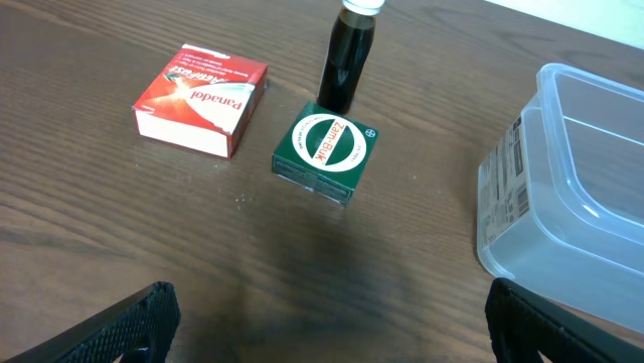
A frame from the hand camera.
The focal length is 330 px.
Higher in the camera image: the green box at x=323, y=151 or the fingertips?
In the camera image, the green box at x=323, y=151 appears higher than the fingertips.
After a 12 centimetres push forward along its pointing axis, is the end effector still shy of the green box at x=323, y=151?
yes
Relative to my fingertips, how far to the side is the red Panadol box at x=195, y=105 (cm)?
9 centimetres left, approximately.
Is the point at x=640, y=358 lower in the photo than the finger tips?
Yes.
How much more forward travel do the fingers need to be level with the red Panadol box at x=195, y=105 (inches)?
6 inches forward.
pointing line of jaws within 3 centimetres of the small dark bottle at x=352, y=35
no
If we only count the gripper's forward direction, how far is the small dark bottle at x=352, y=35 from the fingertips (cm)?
19 centimetres in the pointing direction.
